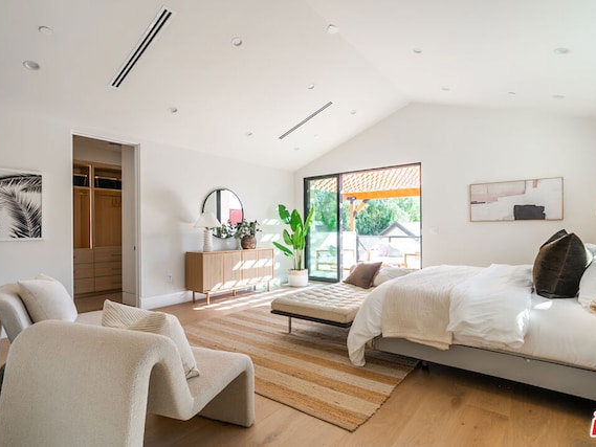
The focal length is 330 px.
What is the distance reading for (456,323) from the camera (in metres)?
2.31

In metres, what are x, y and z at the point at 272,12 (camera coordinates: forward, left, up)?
(3.25, 0.24, 2.06)

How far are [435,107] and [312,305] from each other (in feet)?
13.3

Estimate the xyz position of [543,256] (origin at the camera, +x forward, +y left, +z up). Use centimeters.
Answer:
(249, -187, -26)

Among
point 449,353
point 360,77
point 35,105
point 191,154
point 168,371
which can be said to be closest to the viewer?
point 168,371

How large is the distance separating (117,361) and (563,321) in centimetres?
247

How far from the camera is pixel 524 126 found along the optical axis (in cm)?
461

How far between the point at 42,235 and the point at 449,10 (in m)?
4.82

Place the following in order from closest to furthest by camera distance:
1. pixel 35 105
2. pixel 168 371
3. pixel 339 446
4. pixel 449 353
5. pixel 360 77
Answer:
pixel 168 371 < pixel 339 446 < pixel 449 353 < pixel 35 105 < pixel 360 77

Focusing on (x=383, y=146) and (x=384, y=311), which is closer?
(x=384, y=311)

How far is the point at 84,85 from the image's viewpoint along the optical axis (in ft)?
12.0

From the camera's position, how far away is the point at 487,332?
7.18ft

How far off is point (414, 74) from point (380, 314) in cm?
315

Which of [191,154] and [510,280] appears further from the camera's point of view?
[191,154]

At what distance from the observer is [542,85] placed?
11.1 ft

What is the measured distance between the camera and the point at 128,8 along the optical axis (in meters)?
2.89

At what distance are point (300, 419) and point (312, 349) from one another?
113 centimetres

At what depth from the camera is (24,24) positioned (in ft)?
9.25

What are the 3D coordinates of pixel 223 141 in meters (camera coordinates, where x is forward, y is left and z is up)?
(5.54, 1.23, 1.36)

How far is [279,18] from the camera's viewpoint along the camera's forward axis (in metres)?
3.34

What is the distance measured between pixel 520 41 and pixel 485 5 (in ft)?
1.84

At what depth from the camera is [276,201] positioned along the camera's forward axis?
697 cm

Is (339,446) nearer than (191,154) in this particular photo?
Yes
